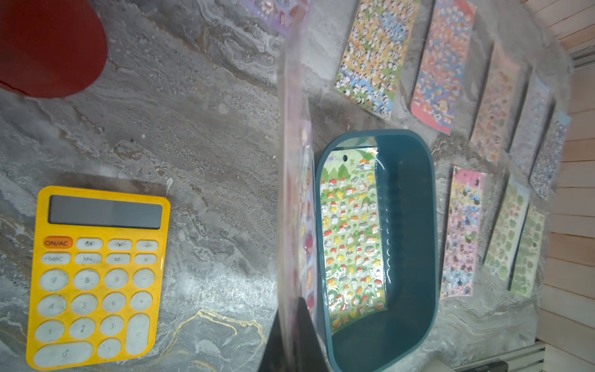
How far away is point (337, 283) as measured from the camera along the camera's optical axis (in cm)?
27.7

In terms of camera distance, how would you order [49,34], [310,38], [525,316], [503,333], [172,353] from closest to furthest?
[49,34] < [172,353] < [310,38] < [503,333] < [525,316]

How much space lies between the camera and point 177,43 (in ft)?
0.643

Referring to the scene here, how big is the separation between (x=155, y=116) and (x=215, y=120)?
0.053m

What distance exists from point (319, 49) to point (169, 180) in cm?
22.0

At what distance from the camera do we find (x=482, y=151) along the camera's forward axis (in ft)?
1.287

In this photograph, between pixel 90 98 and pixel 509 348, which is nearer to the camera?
pixel 90 98

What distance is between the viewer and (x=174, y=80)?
197 millimetres

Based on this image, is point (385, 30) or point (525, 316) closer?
point (385, 30)

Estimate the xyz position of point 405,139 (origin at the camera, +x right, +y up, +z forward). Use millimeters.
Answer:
(133, 57, 246)

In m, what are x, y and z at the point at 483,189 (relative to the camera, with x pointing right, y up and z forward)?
(0.365, 0.002, 0.397)

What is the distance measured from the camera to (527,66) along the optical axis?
44.1 centimetres

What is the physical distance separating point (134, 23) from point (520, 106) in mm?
665

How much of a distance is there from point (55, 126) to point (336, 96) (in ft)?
0.896

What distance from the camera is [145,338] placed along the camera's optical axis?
0.619 feet

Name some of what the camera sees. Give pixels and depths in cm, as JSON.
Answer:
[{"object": "red pencil cup", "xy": [48, 45], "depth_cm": 16.1}, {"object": "storage box", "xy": [416, 225], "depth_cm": 28.0}, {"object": "yellow calculator", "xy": [97, 273], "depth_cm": 17.0}]

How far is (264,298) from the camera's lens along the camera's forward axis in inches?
9.51

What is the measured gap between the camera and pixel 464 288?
0.390 metres
